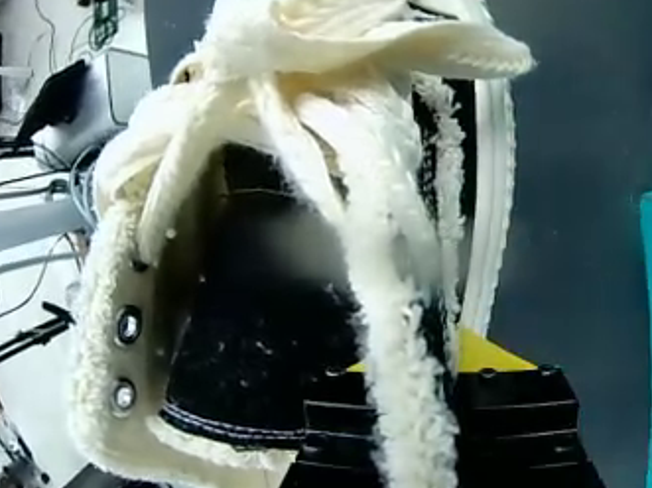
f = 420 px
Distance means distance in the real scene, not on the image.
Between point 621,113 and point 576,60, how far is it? Somewhere around 5.7 cm.
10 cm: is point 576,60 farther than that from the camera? yep
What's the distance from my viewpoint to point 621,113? About 25.2 cm from the camera.
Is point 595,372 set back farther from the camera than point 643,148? yep
